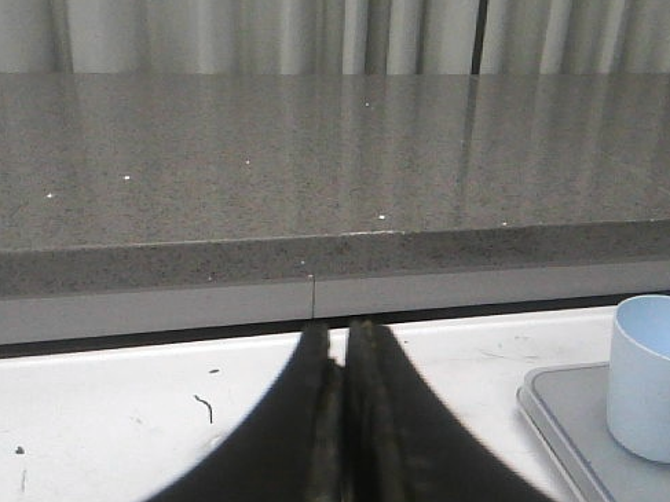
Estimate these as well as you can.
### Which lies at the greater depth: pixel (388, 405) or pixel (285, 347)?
Pixel (285, 347)

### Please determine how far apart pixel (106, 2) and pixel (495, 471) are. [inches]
Approx. 44 inches

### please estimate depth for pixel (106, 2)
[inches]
Approx. 41 inches

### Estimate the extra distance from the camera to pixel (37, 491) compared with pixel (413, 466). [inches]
Approx. 15 inches

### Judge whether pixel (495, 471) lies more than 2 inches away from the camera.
Yes

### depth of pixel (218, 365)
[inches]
Approx. 22 inches

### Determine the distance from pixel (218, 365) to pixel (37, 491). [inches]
Approx. 6 inches

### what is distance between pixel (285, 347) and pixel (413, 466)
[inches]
Approx. 21 inches

